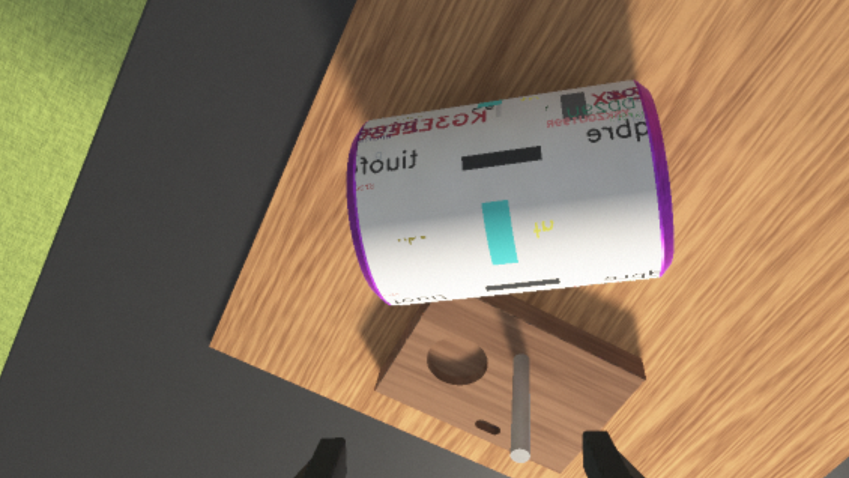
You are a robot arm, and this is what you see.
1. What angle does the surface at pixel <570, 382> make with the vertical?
90°.
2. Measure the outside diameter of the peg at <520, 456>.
8 millimetres.
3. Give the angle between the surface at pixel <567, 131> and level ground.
58°.
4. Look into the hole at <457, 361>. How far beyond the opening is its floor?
6 millimetres.
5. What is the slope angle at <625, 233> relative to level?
1°.
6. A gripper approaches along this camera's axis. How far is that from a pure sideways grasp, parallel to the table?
58°.
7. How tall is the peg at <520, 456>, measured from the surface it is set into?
58 millimetres.
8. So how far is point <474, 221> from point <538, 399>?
148 millimetres.
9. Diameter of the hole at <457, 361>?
30 millimetres.
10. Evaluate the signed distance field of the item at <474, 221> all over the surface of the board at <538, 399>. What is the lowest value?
18 millimetres.
